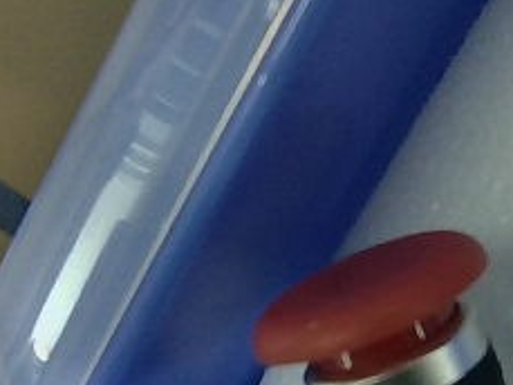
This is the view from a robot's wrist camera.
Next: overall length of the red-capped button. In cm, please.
3.7 centimeters.
